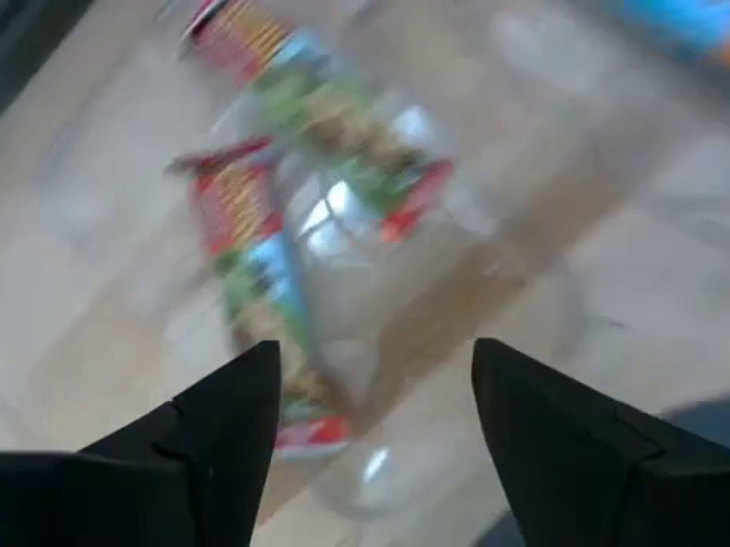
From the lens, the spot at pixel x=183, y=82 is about 214 millimeters away.
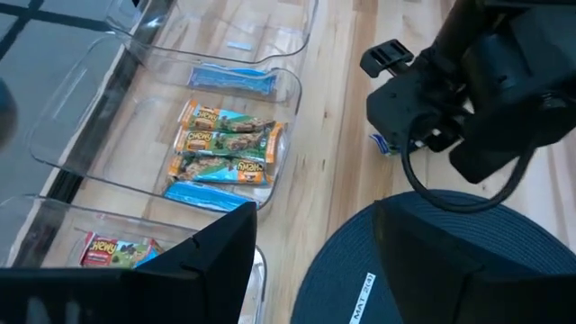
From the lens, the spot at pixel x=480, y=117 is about 187 millimeters away.
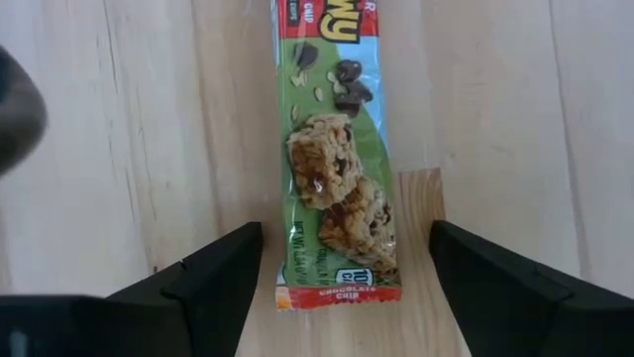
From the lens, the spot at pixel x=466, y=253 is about 83 millimeters away.
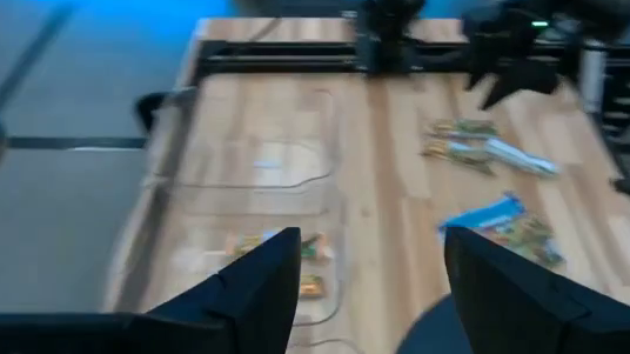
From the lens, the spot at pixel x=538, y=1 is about 449 millimeters away.
